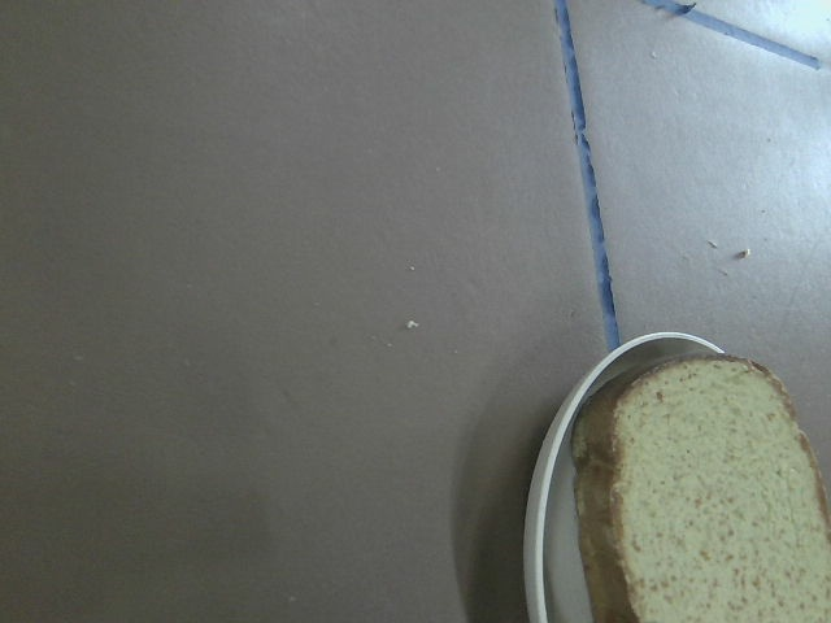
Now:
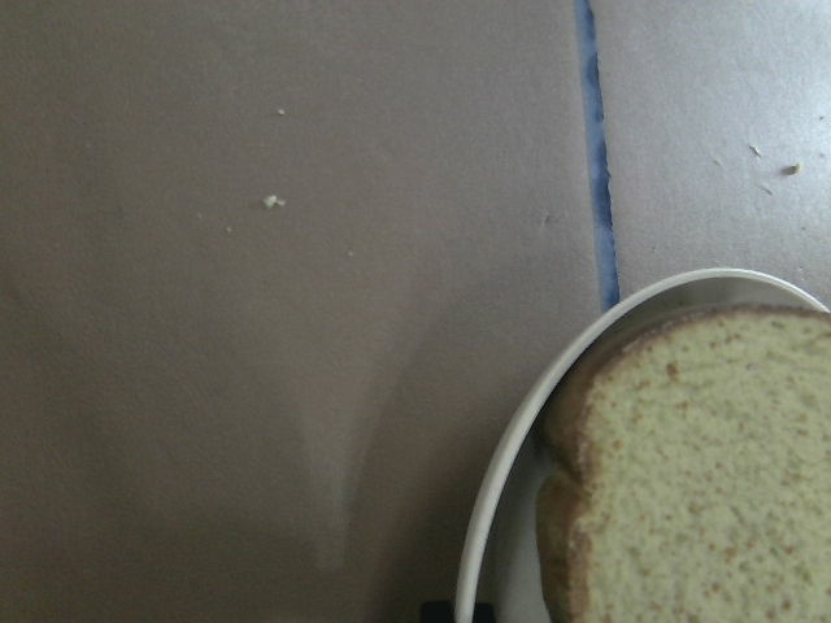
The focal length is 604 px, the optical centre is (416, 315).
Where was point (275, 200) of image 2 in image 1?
[413, 323]
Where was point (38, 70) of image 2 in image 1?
[289, 265]
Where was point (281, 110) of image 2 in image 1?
[412, 267]
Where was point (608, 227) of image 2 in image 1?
[612, 315]
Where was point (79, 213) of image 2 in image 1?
[315, 345]
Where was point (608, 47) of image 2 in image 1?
[604, 189]
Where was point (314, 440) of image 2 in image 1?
[444, 471]
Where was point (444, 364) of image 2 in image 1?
[515, 418]
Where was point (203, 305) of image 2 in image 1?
[379, 392]
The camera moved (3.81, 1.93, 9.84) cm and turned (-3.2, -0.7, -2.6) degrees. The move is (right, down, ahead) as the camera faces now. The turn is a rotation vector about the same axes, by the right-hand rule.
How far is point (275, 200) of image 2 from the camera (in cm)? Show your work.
In image 1: (413, 323)
Lens distortion: small
Without the rotation = (413, 323) rotated by (3.2, 0.7, 2.6) degrees = (421, 289)
Disparity in x = 421 - 275 = 146 px
Pixels from centre = 421 - 416 = 5 px
Depth = (focal length * move right - pixels from centre * move ahead) / disparity = (604 * 3.81 - 5 * 9.84) / 146 = (2301.24 - 49.2) / 146 = 2252.04 / 146 = 15.4 cm
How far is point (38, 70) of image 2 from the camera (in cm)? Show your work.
In image 1: (289, 265)
Lens distortion: small
Without the rotation = (289, 265) rotated by (3.2, 0.7, 2.6) degrees = (299, 225)
Disparity in x = 299 - 38 = 261 px
Pixels from centre = 299 - 416 = -117 px
Depth = (focal length * move right - pixels from centre * move ahead) / disparity = (604 * 3.81 - (-117) * 9.84) / 261 = (2301.24 - (-1151.28)) / 261 = 3452.52 / 261 = 13.2 cm
